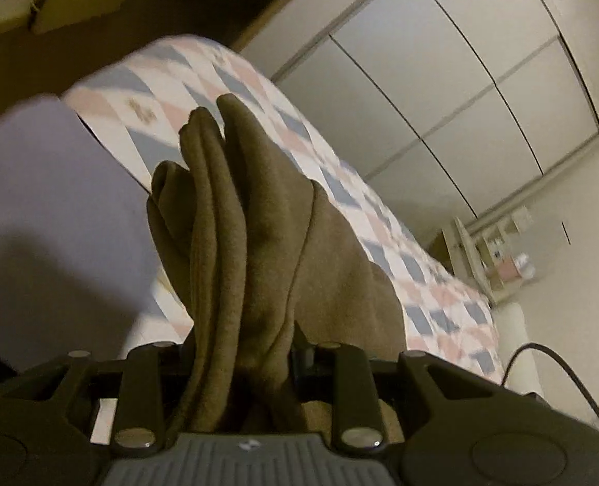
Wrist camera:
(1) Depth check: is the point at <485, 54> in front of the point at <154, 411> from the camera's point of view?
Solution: no
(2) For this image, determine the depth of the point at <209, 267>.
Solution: 10.5 cm
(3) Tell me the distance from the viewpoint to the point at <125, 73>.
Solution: 76.2 cm
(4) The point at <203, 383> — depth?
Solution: 8.9 cm
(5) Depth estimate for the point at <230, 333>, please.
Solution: 9.7 cm
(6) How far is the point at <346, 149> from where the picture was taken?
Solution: 244.7 cm
